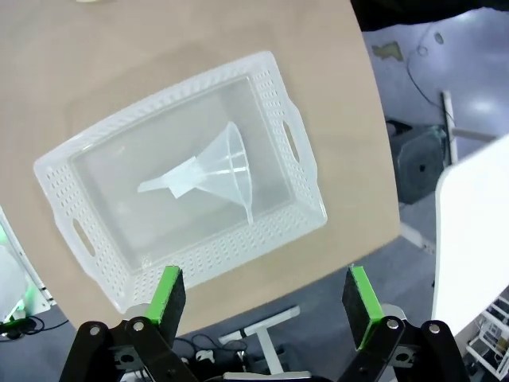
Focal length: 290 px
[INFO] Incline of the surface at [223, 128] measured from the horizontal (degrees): 0°
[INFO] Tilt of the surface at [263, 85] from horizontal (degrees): 87°
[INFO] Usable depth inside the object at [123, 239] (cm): 7.3 cm
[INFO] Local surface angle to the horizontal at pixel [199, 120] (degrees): 0°
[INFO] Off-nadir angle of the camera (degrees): 20°
